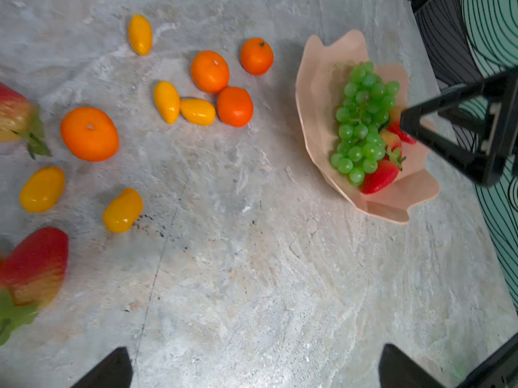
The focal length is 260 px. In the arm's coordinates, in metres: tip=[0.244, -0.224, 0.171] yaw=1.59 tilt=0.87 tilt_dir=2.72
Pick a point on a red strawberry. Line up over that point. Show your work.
Red strawberry: at (376, 180)
Spot straight below the gripper: (175, 317)
Gap right in the picture ≈ 0.228 m
Gap up in the picture ≈ 0.148 m
Picture right, in the arm's axes = (cos(yaw), sin(yaw)) = (cos(1.59), sin(1.59)) = (-0.019, 1.000)
Picture up, in the arm's axes = (-sin(yaw), cos(yaw)) = (-1.000, -0.019)
Move = gap right × picture right + gap up × picture up = 0.228 × (-0.019, 1.000) + 0.148 × (-1.000, -0.019) = (-0.152, 0.225) m
New position = tip + move = (0.244, -0.224) + (-0.152, 0.225) = (0.092, 0.001) m
Distance to move = √((-0.152)² + 0.225²) = 0.272 m
Lined up before moving (within 0.02 m)? 0.272 ≥ 0.02, so no
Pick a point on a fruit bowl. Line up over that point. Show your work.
Fruit bowl: at (327, 63)
Spot straight below the gripper: (175, 317)
Gap right in the picture ≈ 0.167 m
Gap up in the picture ≈ 0.299 m
Picture right, in the arm's axes = (cos(yaw), sin(yaw)) = (cos(1.59), sin(1.59)) = (-0.019, 1.000)
Picture up, in the arm's axes = (-sin(yaw), cos(yaw)) = (-1.000, -0.019)
Move = gap right × picture right + gap up × picture up = 0.167 × (-0.019, 1.000) + 0.299 × (-1.000, -0.019) = (-0.302, 0.161) m
New position = tip + move = (0.244, -0.224) + (-0.302, 0.161) = (-0.058, -0.063) m
Distance to move = √((-0.302)² + 0.161²) = 0.342 m
Lined up before moving (within 0.02 m)? 0.342 ≥ 0.02, so no
